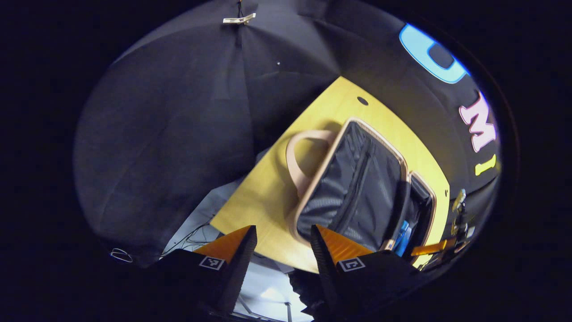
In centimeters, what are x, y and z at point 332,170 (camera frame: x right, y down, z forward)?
(7.9, 1.4, 23.4)

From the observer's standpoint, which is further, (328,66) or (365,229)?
(328,66)

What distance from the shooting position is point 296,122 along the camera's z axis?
0.332 m

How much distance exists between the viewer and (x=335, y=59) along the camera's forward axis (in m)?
0.429

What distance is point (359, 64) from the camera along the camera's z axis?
388 millimetres

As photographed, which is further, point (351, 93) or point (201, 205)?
point (201, 205)

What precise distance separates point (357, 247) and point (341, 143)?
0.221 m

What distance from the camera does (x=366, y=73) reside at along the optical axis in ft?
1.355

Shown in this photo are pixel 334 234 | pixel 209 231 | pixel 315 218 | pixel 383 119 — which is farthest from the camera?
pixel 209 231

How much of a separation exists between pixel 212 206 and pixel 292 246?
0.801 metres

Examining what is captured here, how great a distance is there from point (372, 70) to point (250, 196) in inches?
25.76

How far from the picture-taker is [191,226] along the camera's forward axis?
726 millimetres

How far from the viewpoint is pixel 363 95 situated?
1.624 feet

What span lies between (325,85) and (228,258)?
0.770m

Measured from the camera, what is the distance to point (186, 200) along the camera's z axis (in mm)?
634

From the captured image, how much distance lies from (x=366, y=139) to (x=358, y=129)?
3.2 centimetres

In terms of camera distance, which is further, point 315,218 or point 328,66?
point 328,66

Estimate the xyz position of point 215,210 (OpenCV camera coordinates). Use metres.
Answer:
(-0.462, 0.349, 0.814)

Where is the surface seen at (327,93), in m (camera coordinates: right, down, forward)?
(0.144, -0.277, 0.427)

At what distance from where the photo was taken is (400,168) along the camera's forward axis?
307 millimetres

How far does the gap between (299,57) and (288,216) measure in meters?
0.588

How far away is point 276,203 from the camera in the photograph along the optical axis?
0.238 metres

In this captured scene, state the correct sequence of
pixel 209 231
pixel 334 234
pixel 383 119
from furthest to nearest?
pixel 209 231
pixel 383 119
pixel 334 234
